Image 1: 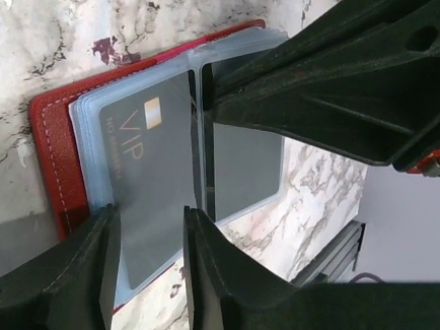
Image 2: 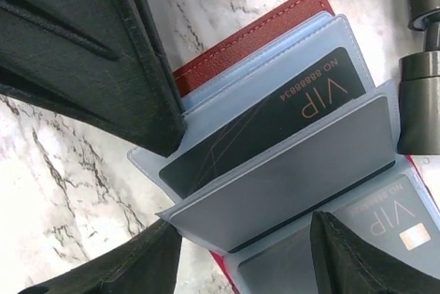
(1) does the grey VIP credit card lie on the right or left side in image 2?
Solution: Right.
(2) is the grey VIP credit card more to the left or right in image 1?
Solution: Left.
